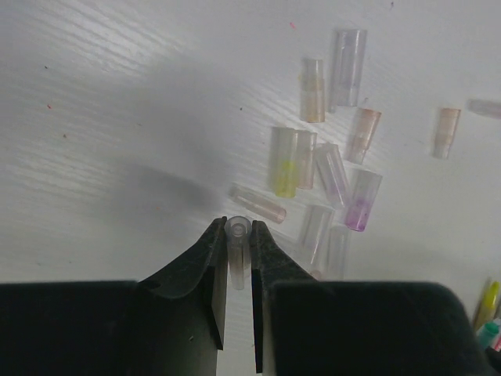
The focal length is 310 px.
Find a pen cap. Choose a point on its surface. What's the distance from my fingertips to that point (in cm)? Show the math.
Where the fingertips would meet: pixel (240, 225), depth ≈ 14.9 cm
Pen cap: pixel (449, 115), depth ≈ 20.0 cm
Forward = object depth - fingertip depth = 20.0 - 14.9 = 5.1 cm
Right of the fingertips ≈ 13.6 cm
Down from the fingertips ≈ -6.7 cm
Distance = √(forward² + right² + down²) = √(5.1² + 13.6² + (-6.7)²) = 16.0 cm
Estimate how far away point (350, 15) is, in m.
0.162
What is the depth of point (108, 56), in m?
0.138
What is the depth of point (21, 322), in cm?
3.1
